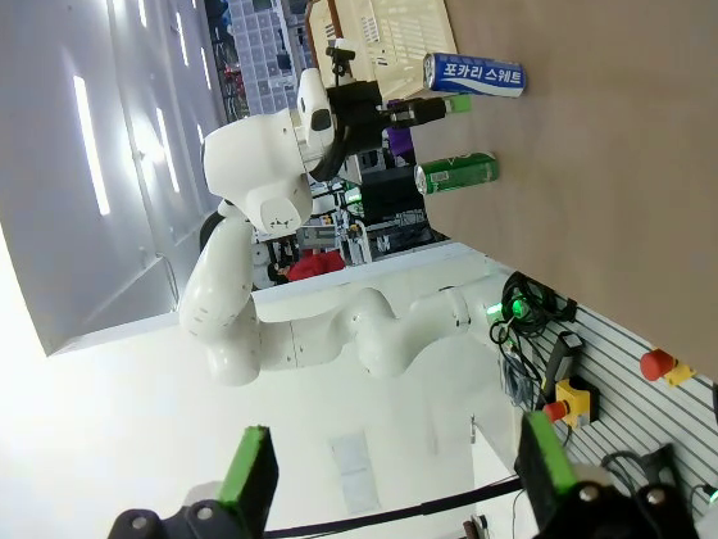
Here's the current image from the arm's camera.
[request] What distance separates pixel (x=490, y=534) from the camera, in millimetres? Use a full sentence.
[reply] Pixel (x=490, y=534) is at a depth of 1293 millimetres.
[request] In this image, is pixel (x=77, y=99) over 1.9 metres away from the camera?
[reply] Yes.
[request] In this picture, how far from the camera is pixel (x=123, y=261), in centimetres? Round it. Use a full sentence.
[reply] The z-distance from the camera to pixel (x=123, y=261) is 322 centimetres.
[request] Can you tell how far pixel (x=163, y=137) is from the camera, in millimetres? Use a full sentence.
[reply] The range from the camera to pixel (x=163, y=137) is 4860 millimetres.
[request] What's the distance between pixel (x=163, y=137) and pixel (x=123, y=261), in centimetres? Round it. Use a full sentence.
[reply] As the crow flies, pixel (x=163, y=137) to pixel (x=123, y=261) is 223 centimetres.
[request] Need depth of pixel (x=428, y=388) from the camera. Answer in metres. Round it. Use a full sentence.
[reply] Pixel (x=428, y=388) lies at roughly 2.19 metres from the camera.
